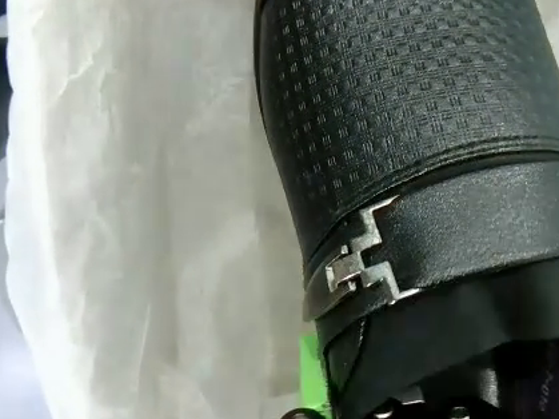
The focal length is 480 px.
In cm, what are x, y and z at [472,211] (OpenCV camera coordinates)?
(4.1, 0.0, 9.7)

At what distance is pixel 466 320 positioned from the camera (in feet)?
0.316

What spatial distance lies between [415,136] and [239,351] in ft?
0.486

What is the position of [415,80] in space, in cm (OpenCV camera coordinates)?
(3.2, -3.0, 10.8)

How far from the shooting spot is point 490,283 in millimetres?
94

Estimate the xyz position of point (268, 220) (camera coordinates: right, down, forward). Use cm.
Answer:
(-0.5, 0.5, 21.3)

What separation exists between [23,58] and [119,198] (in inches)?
1.61

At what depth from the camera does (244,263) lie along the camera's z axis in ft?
0.716

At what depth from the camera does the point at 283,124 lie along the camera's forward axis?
0.136 meters

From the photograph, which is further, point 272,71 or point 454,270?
point 272,71

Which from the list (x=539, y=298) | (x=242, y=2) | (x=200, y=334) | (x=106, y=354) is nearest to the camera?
(x=539, y=298)

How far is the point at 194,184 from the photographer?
0.200 metres

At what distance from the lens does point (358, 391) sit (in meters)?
0.109

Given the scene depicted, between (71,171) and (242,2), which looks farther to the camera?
(242,2)

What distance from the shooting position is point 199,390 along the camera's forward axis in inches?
7.90

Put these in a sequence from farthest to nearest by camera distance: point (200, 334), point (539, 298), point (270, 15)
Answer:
point (200, 334) > point (270, 15) > point (539, 298)

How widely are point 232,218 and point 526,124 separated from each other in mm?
136

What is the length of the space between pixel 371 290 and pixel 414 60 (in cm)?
5.5

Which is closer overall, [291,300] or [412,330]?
[412,330]

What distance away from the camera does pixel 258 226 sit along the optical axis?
8.40 inches

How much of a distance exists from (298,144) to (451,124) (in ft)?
0.141

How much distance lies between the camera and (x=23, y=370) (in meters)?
1.332

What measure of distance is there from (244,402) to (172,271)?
0.235 ft
